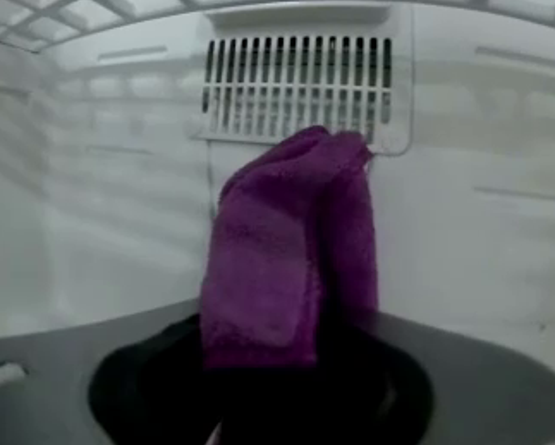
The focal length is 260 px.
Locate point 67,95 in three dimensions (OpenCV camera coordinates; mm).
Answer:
(-140, -78, 128)

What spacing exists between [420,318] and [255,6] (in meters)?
0.157

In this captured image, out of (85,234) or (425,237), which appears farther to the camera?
(85,234)

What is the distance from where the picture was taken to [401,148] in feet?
0.311

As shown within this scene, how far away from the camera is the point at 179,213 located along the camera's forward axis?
0.126 meters

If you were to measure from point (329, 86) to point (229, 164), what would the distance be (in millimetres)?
55

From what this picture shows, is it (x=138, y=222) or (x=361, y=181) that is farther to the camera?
(x=138, y=222)

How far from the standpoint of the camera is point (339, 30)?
0.089m

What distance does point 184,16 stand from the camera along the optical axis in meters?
0.103

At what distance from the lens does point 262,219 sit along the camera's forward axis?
92 millimetres

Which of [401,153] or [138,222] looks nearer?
[401,153]

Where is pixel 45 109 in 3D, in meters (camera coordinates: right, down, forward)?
(-0.160, -0.070, 0.128)

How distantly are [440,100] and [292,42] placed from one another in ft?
0.219

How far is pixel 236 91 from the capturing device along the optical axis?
0.106m

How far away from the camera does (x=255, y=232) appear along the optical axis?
9.0cm

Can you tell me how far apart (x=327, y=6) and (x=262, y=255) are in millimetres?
105

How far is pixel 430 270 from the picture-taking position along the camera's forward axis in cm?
10.1

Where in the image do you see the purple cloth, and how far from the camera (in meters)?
(289,251), 0.089 meters
